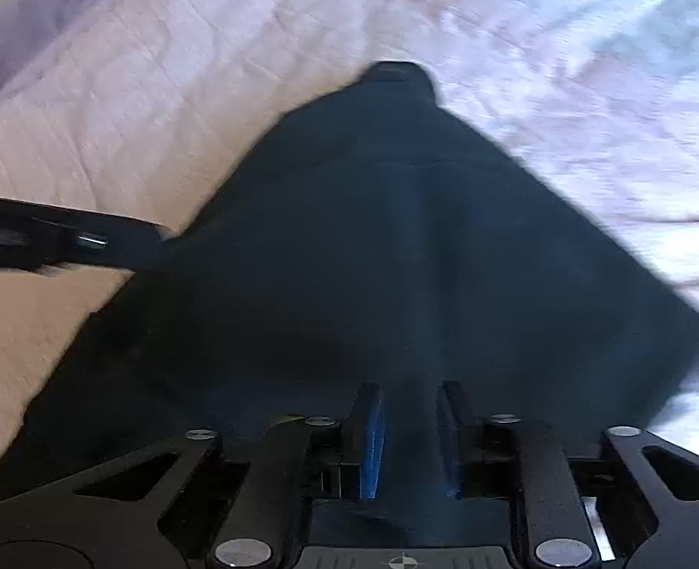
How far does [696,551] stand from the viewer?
0.164 ft

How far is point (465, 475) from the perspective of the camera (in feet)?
0.301

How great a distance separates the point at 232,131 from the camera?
41.1 cm

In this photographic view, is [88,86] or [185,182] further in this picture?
[88,86]

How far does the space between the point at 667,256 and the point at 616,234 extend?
0.105 feet

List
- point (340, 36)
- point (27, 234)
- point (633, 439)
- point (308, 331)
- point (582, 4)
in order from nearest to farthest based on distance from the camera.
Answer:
1. point (633, 439)
2. point (27, 234)
3. point (308, 331)
4. point (582, 4)
5. point (340, 36)

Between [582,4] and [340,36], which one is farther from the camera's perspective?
[340,36]

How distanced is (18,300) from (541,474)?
43.5cm

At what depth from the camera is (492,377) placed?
0.213 metres

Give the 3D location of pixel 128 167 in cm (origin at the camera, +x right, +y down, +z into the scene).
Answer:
(-19.0, -9.8, 43.1)

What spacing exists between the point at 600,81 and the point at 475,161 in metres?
0.143

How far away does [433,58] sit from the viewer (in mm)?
379

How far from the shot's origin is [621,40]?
33.8 centimetres

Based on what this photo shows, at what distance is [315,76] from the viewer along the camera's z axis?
1.359 feet

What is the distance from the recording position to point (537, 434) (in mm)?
89

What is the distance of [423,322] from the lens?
0.231m

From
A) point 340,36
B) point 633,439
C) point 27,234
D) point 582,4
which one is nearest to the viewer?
point 633,439

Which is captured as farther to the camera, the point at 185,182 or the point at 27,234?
the point at 185,182

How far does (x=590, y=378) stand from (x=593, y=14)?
1.008 feet

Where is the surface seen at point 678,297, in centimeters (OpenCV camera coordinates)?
(15.1, 0.7, 21.7)

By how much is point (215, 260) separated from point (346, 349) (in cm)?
8.0

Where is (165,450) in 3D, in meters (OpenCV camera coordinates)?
(-0.032, 0.028, 0.086)

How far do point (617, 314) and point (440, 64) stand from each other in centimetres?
24.1
